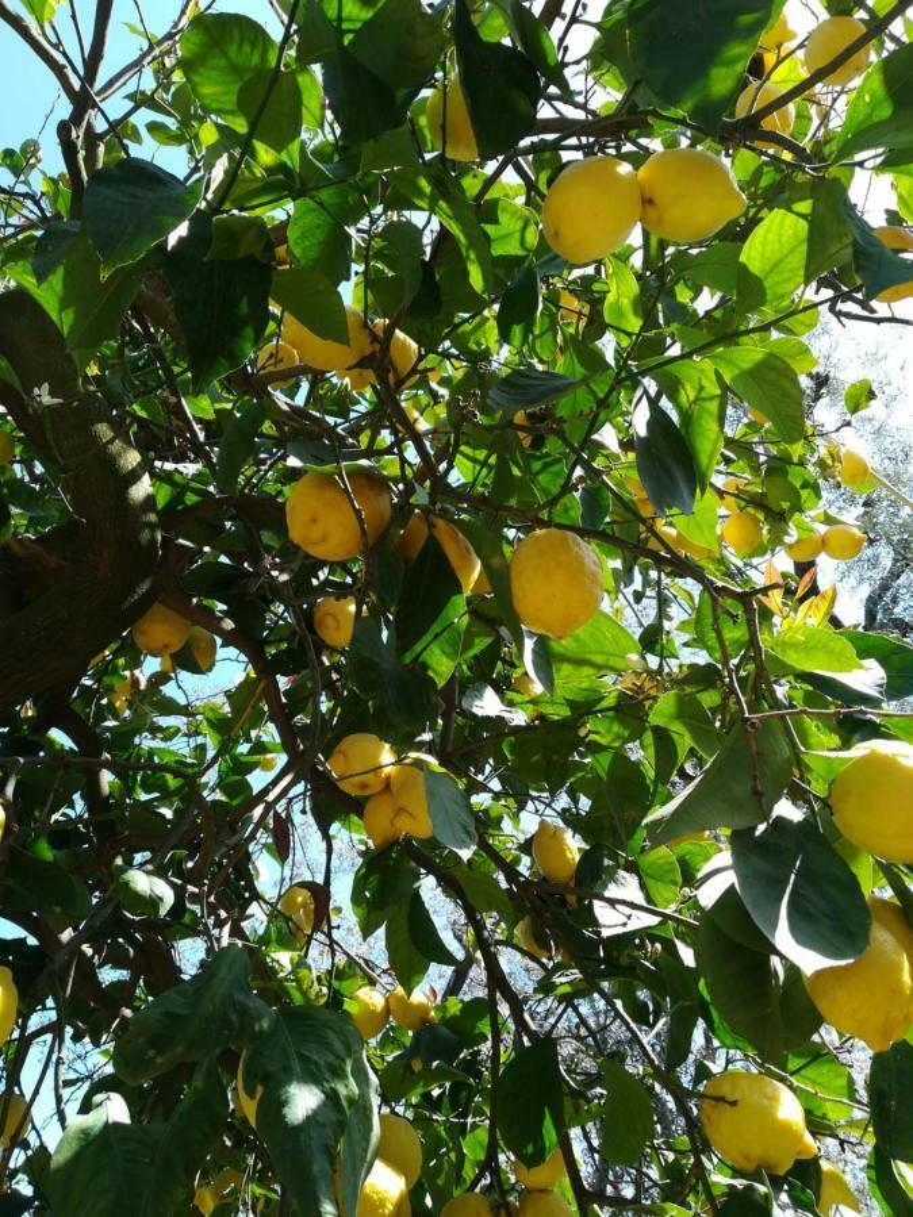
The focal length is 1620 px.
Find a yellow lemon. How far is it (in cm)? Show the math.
Location: (755, 1123)
Edges: (706, 1085), (813, 1156)
Apparent span = sqrt((813 - 706)**2 + (1156 - 1085)**2) = 128 px
Physical span ~ 9.1 cm
Distance = focal length * physical span / apparent span = 1620 * 9.1 / 128 = 115.2 cm
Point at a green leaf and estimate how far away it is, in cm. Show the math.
Location: (217, 303)
Edges: (199, 212), (229, 371)
Apparent span = sqrt((229 - 199)**2 + (371 - 212)**2) = 162 px
Physical span ~ 9.6 cm
Distance = focal length * physical span / apparent span = 1620 * 9.6 / 162 = 96.0 cm
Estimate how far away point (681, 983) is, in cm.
138.3
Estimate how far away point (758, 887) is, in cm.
91.7
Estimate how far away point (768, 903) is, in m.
0.91
